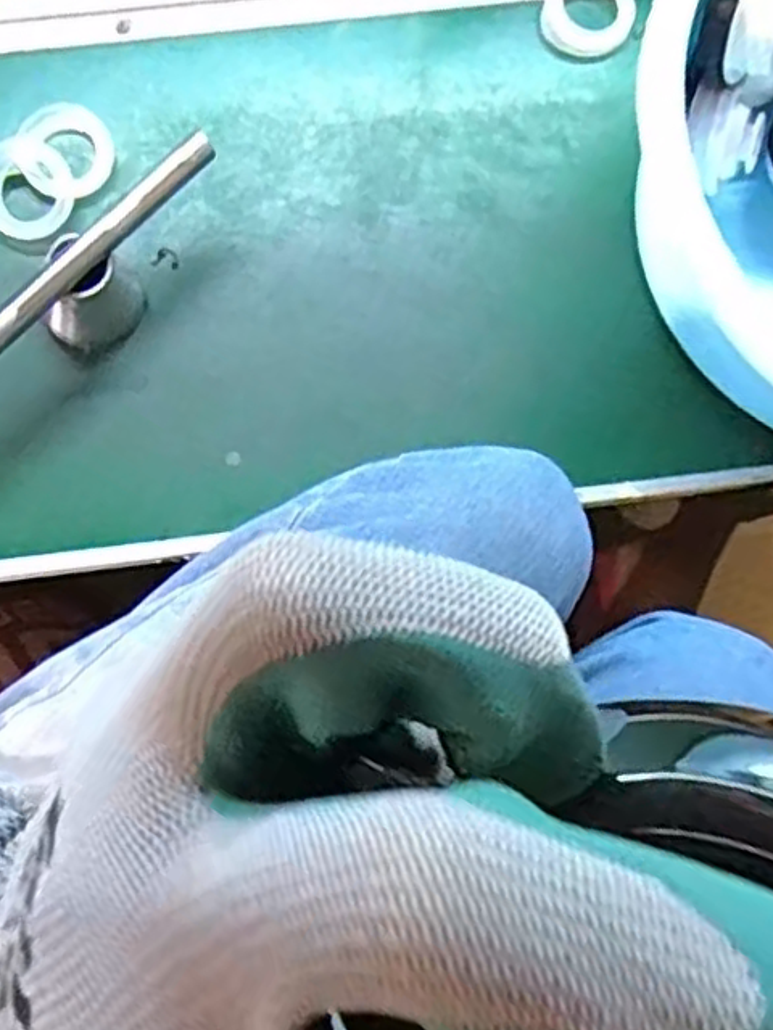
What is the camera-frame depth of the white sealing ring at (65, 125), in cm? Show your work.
Edges: (16, 151), (115, 151)
Actual size parallel to the image plane: about 6.1 cm
Size in pixels = 115 - 16 = 99 px
Focal length: about 930 px
Distance from the camera = focal length * actual size / size in pixels = 930 * 6.1 / 99 = 57.3 cm
